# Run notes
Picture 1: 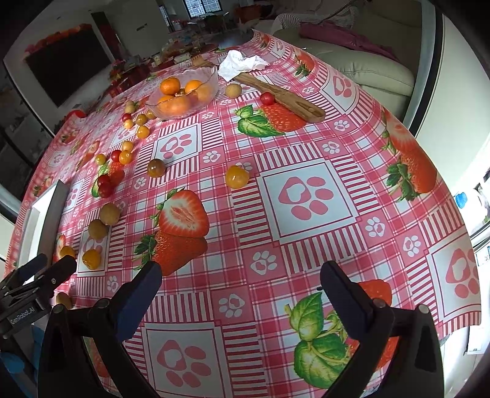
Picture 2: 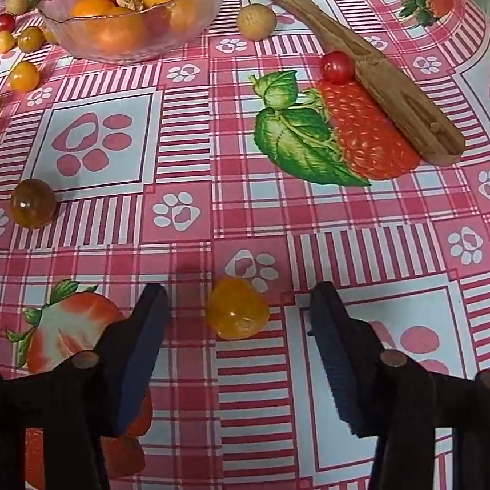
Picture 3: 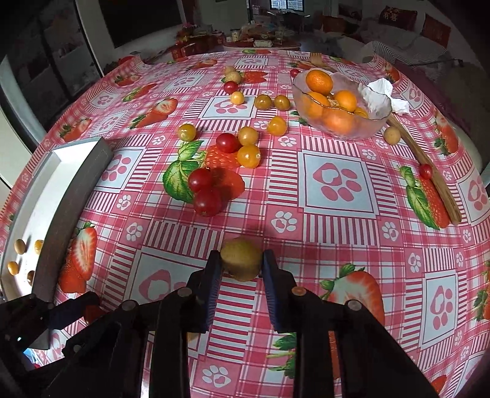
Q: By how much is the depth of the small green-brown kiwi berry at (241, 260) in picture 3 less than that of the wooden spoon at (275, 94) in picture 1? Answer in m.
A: 0.122 m
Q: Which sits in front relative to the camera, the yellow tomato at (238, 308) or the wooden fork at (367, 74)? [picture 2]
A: the yellow tomato
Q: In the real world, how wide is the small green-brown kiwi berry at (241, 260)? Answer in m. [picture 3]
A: 0.025 m
